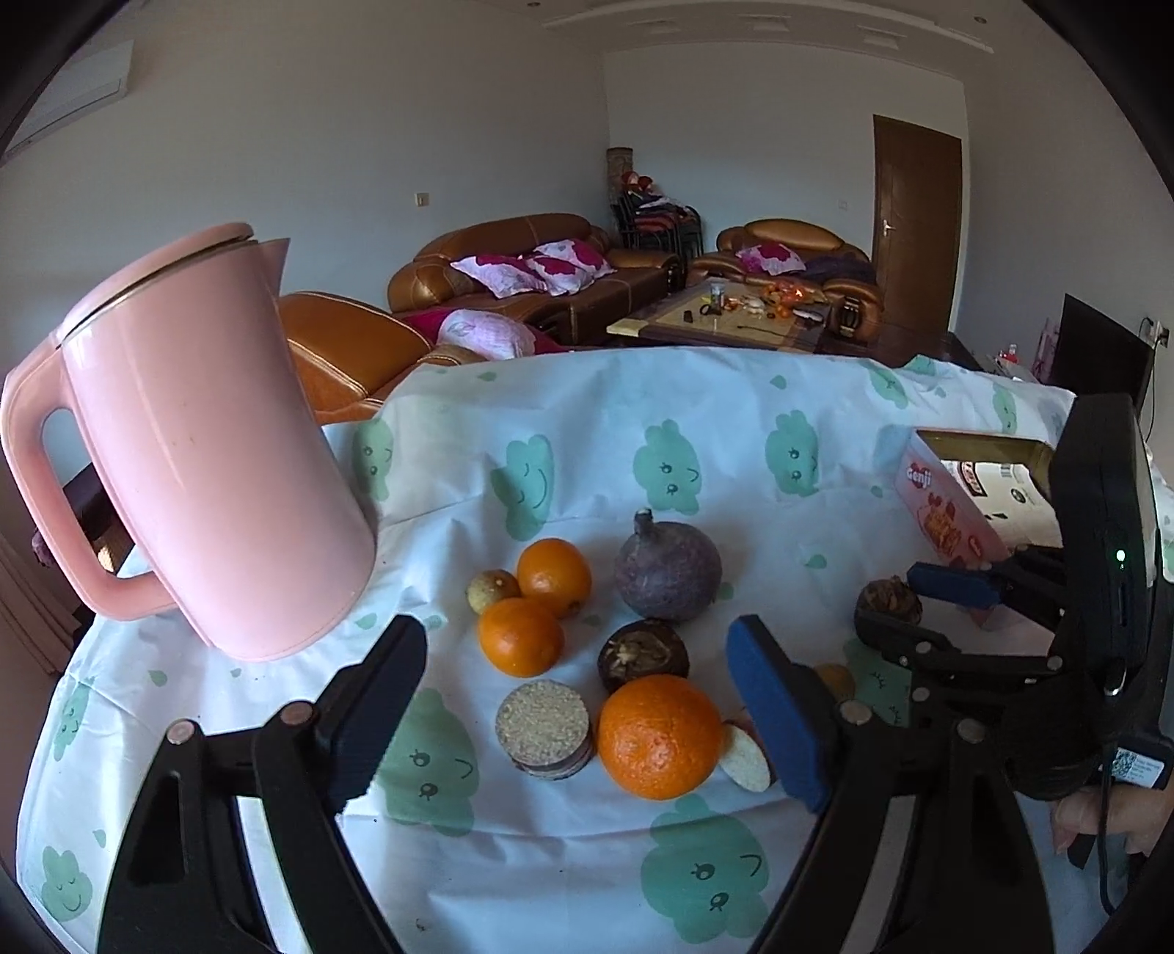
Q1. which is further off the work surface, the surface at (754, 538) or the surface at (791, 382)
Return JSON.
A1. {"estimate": "surface at (791, 382)"}

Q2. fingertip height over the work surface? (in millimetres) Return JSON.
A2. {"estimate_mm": 72}

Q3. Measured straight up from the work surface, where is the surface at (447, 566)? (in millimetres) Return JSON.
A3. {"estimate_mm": 18}

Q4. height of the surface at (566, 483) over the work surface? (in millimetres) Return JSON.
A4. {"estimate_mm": 16}

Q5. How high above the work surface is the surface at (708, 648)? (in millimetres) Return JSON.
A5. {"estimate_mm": 0}

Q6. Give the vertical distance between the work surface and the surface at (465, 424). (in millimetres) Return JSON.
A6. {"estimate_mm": 51}

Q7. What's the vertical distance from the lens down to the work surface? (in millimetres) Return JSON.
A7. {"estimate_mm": 179}

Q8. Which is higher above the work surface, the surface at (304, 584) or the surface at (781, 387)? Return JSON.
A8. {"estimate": "surface at (781, 387)"}

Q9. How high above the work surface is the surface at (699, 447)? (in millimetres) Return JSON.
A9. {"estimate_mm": 22}

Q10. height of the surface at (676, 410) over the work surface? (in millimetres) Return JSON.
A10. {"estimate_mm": 41}

